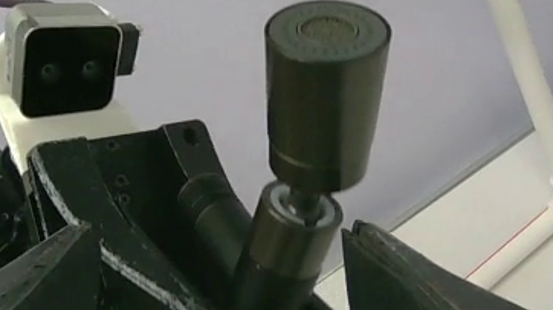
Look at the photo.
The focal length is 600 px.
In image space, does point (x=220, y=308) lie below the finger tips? yes
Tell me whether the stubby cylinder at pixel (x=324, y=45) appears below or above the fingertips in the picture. above
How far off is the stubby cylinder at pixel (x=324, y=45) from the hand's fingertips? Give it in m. 0.054 meters
